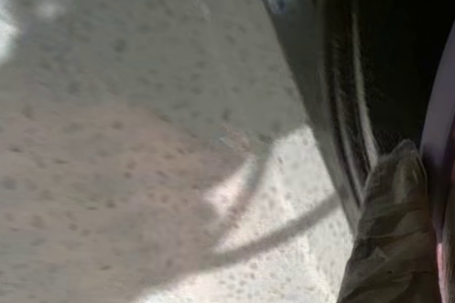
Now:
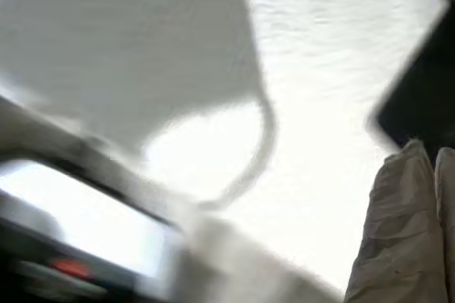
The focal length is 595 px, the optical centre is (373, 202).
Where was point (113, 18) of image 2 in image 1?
out of view
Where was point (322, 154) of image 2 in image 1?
out of view
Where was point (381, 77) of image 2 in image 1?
out of view
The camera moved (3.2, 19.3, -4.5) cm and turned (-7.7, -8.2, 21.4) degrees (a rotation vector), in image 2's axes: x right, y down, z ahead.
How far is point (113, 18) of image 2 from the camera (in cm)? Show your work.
Same point in image 1: out of view, so can't triangulate
Depth by eye ~ 26.2 cm
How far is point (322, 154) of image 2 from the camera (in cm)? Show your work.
Same point in image 1: out of view, so can't triangulate
Depth by eye ~ 36.9 cm
